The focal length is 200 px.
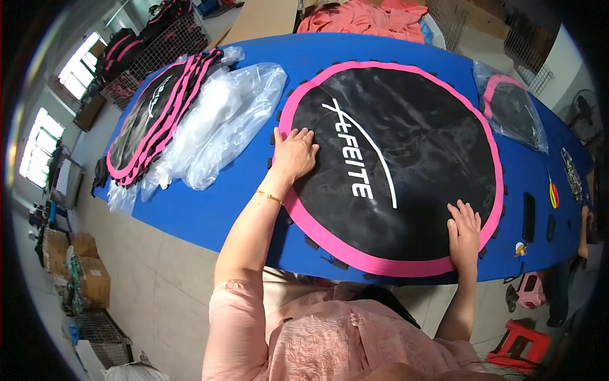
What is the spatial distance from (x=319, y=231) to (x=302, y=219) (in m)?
0.047

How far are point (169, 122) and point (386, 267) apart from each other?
767 millimetres

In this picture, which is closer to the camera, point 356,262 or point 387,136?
point 356,262

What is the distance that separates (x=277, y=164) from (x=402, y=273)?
364 mm

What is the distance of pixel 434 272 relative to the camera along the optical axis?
0.356m

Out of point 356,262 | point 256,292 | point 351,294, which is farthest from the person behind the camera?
point 351,294

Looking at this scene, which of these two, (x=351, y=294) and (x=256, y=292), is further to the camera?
(x=351, y=294)

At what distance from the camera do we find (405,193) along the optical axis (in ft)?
1.397

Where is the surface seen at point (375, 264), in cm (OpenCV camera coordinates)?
(13.9, 16.5, 38.8)

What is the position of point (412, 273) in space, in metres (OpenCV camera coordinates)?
(0.225, 0.190, 0.368)

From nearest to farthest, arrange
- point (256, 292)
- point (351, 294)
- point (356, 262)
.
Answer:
1. point (256, 292)
2. point (356, 262)
3. point (351, 294)

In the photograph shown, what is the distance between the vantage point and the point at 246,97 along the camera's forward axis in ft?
1.787

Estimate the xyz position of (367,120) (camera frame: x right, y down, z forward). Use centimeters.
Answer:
(15.6, -19.2, 51.0)

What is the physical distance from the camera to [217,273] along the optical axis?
11.93 inches

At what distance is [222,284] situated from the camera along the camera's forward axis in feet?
0.908

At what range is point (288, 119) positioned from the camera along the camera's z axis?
53.8 cm

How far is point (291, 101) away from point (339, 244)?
1.384 ft

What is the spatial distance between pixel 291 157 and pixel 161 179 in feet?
1.593

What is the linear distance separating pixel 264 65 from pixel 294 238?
24.12 inches

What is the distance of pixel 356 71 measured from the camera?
0.585 m

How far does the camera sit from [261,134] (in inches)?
21.96

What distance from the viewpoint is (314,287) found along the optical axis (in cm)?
54.0
